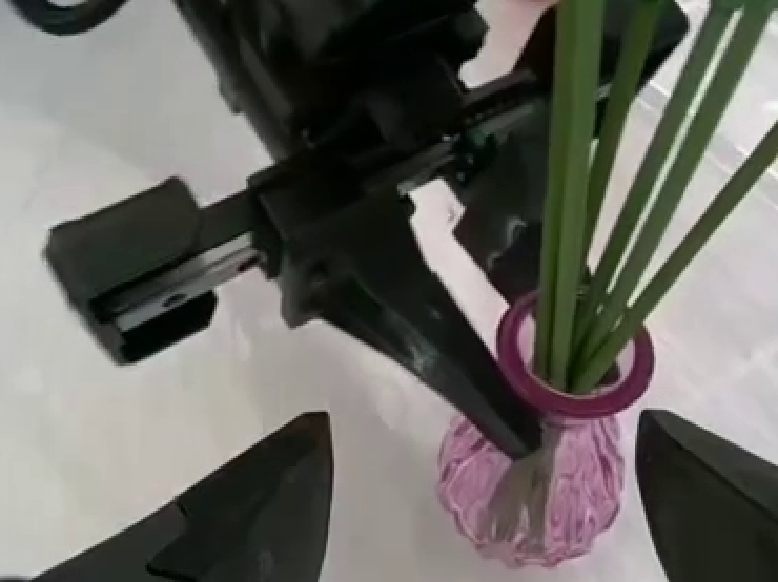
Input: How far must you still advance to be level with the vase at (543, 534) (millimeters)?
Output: Approximately 72 mm.
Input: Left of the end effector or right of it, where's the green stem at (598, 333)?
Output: Right.
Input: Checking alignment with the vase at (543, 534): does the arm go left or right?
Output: Right.
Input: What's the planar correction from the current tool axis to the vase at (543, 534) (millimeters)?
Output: Right by 25 mm, down by 73 mm.
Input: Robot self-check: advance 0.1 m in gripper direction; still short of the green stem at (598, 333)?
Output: No.
